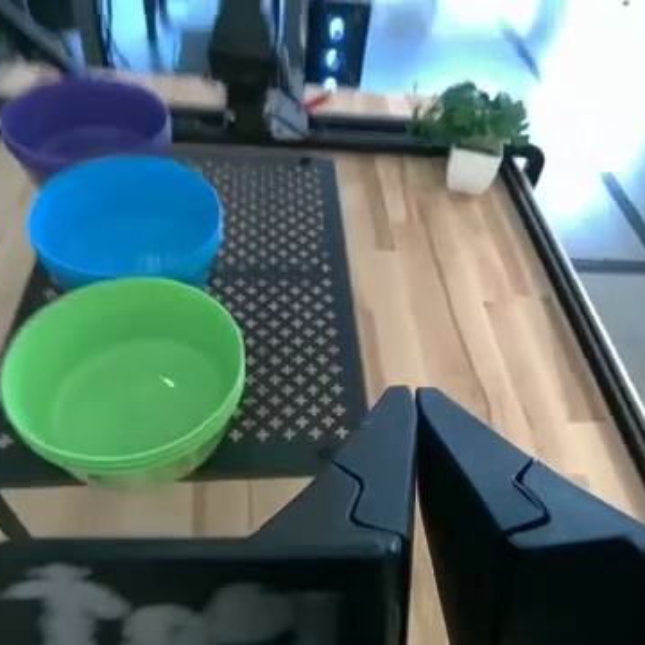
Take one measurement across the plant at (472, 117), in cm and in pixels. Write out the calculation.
Physical span: about 7.0 cm
Edge pixels: (466, 147), (478, 89)
Span in the image = sqrt((478 - 466)^2 + (147 - 89)^2) = 59 px
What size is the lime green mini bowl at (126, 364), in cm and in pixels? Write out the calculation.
Physical span: about 12.0 cm
Edge pixels: (23, 325), (226, 427)
Span in the image = sqrt((226 - 23)^2 + (427 - 325)^2) = 227 px
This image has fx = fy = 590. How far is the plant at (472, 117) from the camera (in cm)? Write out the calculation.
Depth = focal length * physical span / span in the image = 590 * 7.0 / 59 = 70.0 cm
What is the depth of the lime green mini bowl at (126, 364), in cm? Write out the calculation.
Depth = focal length * physical span / span in the image = 590 * 12.0 / 227 = 31.2 cm
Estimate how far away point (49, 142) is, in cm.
46.7
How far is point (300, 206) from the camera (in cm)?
49.7
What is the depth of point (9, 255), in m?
0.612
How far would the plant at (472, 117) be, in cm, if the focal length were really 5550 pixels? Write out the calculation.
Depth = focal length * physical span / span in the image = 5550 * 7.0 / 59 = 658.5 cm
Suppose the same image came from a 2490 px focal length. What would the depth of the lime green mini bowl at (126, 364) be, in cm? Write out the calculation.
Depth = focal length * physical span / span in the image = 2490 * 12.0 / 227 = 131.6 cm
